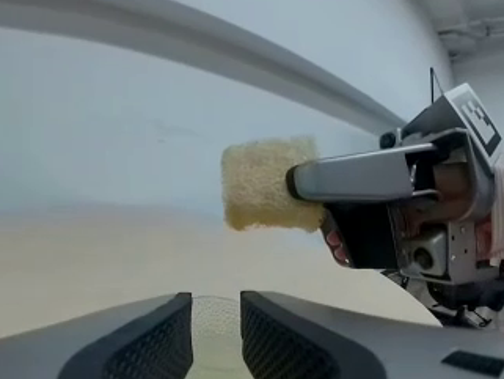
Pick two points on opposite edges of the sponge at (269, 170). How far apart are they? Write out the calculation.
True size: about 6.3 cm
Edges: (268, 138), (273, 226)
Apparent size = sqrt((273 - 268)^2 + (226 - 138)^2) = 88 px
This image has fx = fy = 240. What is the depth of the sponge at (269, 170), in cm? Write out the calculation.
Distance = focal length * true size / apparent size = 240 * 6.3 / 88 = 17.2 cm
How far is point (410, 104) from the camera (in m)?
1.548
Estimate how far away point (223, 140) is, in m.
0.934
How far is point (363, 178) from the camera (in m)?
0.133
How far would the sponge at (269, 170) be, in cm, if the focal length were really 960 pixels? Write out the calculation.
Distance = focal length * true size / apparent size = 960 * 6.3 / 88 = 68.7 cm
